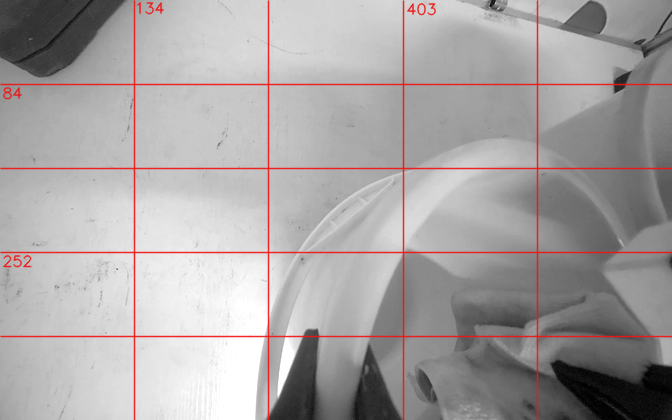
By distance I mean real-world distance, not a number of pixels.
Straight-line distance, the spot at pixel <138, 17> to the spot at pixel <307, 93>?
About 8.0in.
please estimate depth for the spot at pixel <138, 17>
About 10.5in.
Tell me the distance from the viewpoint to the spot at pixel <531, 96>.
About 15.5in.
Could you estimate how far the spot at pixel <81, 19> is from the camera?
About 9.2in.
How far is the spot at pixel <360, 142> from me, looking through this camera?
About 12.2in.
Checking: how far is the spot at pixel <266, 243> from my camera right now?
About 10.5in.
